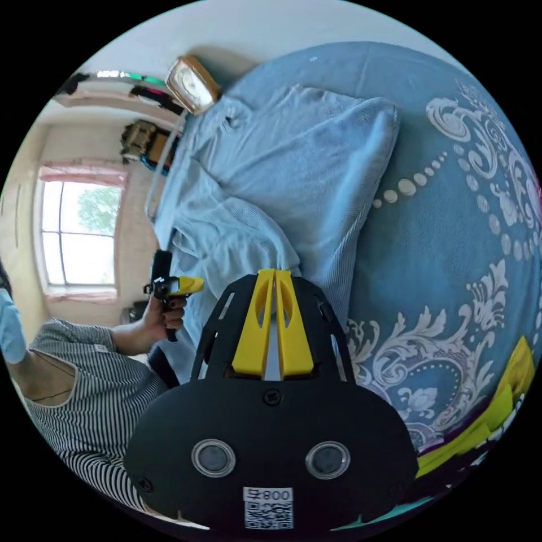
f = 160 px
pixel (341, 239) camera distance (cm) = 18
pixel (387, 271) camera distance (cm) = 16
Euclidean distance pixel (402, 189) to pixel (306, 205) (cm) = 14
